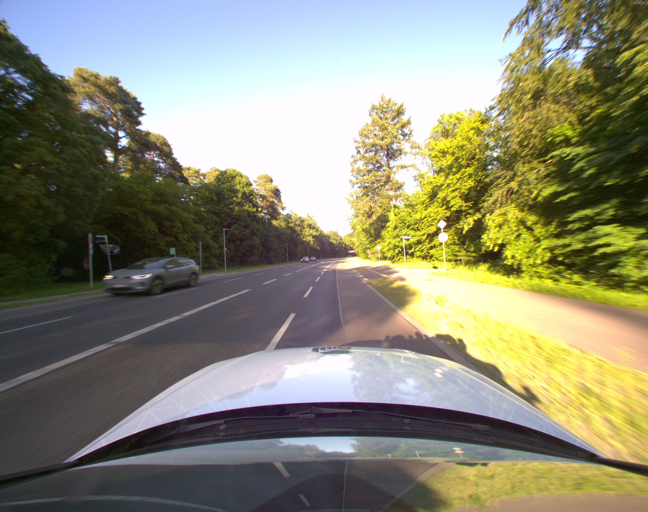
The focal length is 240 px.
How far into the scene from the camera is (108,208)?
23204 mm

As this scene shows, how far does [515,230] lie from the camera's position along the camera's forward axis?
12549 millimetres

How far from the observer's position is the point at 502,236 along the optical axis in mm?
11112

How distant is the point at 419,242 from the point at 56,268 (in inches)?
1265

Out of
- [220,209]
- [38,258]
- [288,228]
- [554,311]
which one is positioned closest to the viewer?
[554,311]

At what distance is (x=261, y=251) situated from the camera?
53183 mm

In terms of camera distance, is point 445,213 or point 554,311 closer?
point 554,311

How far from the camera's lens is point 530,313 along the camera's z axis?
589 centimetres

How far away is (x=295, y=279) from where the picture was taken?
16.2m

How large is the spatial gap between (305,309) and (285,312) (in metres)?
0.63

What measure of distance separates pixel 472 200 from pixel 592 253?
20070 millimetres

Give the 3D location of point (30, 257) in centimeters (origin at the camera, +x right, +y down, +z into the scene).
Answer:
(-1909, 20, 1554)

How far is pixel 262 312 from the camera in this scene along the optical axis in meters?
6.68

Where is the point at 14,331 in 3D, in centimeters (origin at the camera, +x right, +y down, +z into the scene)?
(-679, 164, 524)

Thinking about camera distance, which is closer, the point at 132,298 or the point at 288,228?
the point at 132,298

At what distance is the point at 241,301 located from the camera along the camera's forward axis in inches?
334

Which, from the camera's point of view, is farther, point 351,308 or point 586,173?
point 586,173

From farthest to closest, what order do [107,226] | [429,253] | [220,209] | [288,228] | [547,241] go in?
[288,228] > [220,209] > [429,253] > [107,226] > [547,241]

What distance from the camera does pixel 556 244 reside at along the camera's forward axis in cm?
927

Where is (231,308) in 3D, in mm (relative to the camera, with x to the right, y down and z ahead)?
(-2956, 1601, 7352)

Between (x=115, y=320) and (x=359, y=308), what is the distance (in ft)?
20.8

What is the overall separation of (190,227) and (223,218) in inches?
342

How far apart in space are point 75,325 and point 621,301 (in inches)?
535
